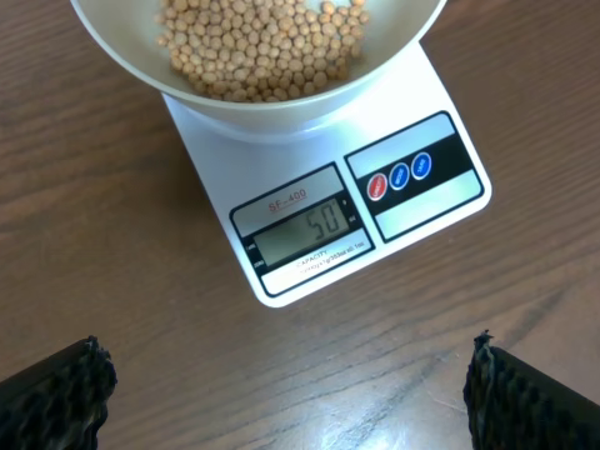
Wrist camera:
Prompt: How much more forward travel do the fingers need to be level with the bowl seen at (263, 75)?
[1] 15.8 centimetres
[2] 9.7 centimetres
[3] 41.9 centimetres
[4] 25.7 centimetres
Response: 1

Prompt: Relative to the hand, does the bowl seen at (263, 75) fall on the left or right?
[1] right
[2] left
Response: 2

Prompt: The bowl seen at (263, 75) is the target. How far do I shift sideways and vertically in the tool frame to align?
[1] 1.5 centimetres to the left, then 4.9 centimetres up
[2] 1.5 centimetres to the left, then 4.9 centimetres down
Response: 1

